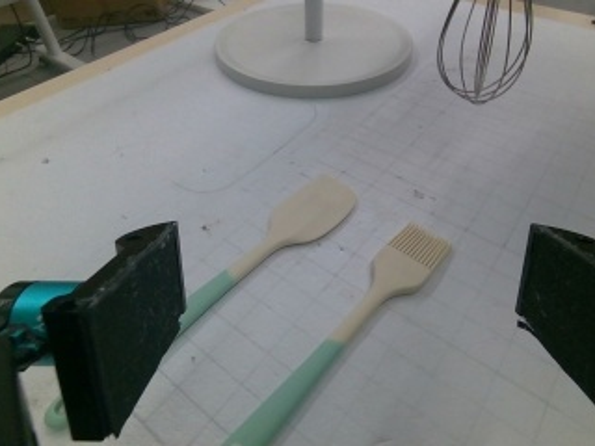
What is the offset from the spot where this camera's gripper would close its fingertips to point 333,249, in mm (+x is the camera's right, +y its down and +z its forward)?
(9, 9, 134)

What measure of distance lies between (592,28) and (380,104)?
1.043 feet

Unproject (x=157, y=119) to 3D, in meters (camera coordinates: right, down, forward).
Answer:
(-0.121, -0.089, 0.352)

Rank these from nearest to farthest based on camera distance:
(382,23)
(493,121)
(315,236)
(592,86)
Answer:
(315,236) < (493,121) < (592,86) < (382,23)

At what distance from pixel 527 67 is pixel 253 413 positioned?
16.24 inches

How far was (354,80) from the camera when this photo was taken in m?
0.365

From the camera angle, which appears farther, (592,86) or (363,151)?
(592,86)

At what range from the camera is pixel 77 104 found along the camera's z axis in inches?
14.71

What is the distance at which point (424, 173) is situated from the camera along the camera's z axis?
29.3 centimetres

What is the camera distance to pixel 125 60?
0.433 m

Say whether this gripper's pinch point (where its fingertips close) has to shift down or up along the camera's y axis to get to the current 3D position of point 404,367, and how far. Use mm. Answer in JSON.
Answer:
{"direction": "down", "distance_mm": 63}

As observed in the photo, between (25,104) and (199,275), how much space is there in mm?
276

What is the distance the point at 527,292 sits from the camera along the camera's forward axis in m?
0.092

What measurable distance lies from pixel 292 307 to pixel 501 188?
0.565 ft

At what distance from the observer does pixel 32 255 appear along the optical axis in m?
0.254

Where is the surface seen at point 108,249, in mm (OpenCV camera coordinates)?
(-117, 17, 254)

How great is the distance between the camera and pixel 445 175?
29.1 cm

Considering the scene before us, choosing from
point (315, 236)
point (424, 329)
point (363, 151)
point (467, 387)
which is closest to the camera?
point (467, 387)

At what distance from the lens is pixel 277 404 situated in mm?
183

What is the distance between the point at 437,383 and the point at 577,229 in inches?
5.80

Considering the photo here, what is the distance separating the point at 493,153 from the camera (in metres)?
0.307

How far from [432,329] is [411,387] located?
34 mm

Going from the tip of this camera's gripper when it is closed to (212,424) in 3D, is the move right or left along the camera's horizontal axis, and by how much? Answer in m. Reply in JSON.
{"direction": "left", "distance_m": 0.051}

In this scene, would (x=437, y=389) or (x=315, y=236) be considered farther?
(x=315, y=236)

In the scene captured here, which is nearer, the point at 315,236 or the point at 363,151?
the point at 315,236

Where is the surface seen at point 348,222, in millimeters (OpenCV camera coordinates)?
(34, -1, 263)

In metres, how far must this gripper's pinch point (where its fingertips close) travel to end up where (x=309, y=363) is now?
0.103
